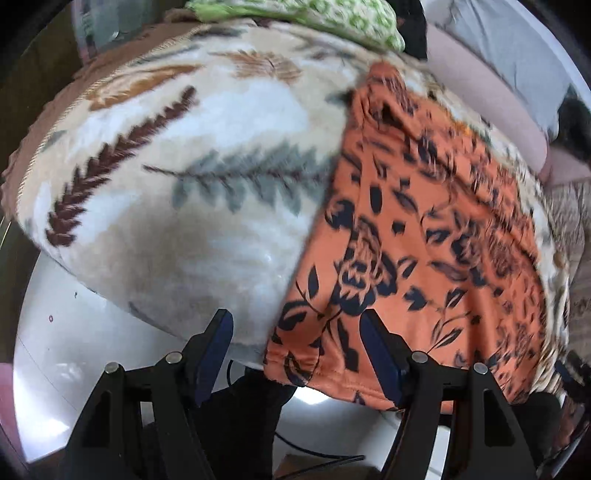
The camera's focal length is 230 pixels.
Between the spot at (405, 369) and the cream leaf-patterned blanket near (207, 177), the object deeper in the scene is the cream leaf-patterned blanket near (207, 177).
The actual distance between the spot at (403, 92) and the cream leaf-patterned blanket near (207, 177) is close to 29.5 cm.
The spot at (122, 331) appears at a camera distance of 11.8 cm.
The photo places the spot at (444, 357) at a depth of 15.4 cm.
